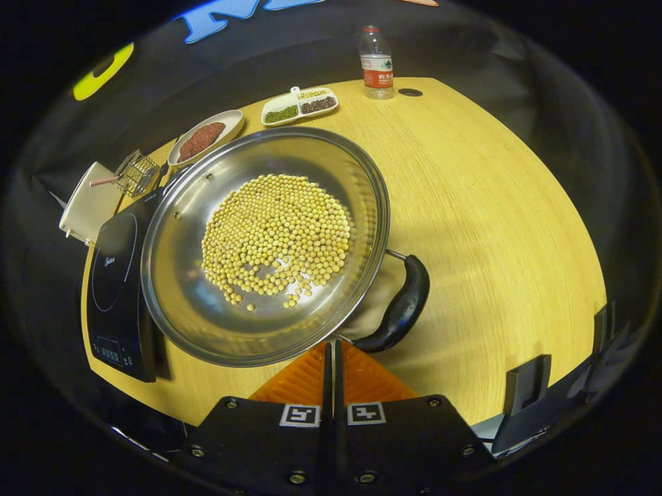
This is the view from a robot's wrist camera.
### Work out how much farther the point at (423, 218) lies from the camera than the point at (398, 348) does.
51 mm.

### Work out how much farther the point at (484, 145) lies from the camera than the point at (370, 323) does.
68 mm.

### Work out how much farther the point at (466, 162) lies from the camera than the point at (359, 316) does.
55 mm.

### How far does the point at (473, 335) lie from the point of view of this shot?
168 mm.

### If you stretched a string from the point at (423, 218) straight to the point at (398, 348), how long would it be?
159 mm.

